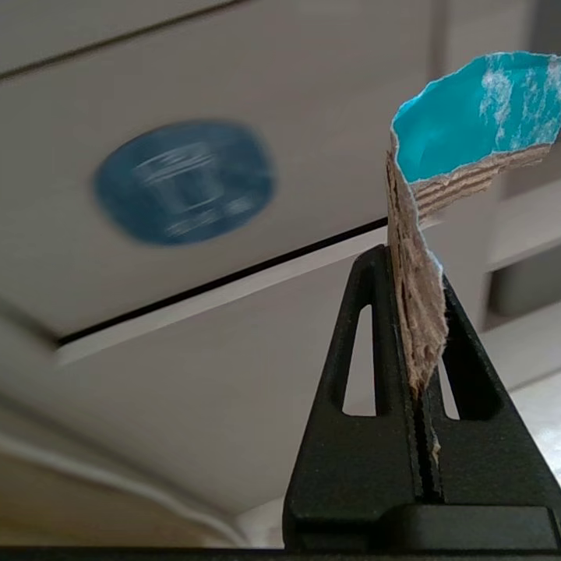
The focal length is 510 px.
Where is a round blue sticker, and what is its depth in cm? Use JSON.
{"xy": [185, 180], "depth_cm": 30.2}
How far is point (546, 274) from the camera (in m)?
0.792
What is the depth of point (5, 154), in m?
0.247
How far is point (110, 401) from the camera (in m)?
0.442
